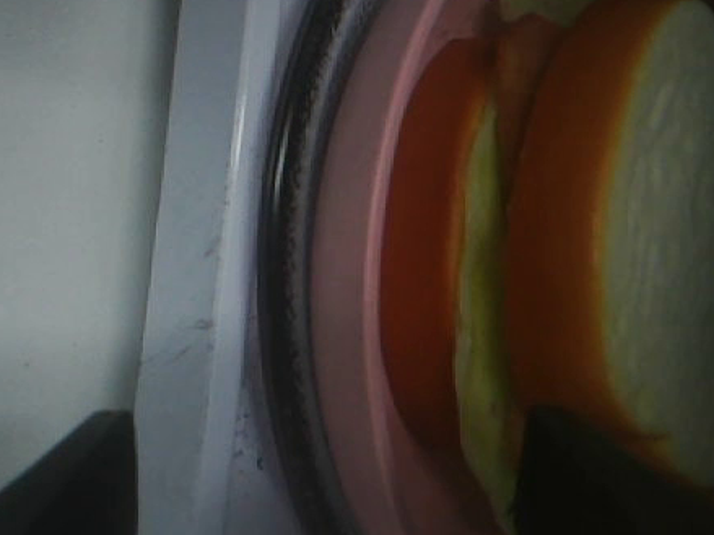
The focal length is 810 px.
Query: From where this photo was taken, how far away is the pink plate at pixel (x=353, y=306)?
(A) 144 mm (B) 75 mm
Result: (A)
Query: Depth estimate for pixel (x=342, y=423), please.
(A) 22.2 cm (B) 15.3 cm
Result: (B)
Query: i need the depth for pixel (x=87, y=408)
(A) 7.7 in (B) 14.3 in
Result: (A)
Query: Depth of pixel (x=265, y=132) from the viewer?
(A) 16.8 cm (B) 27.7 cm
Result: (A)
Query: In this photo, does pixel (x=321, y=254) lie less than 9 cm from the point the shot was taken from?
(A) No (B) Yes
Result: (A)
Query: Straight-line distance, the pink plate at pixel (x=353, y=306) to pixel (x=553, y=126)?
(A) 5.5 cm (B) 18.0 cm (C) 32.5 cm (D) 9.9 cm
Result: (A)
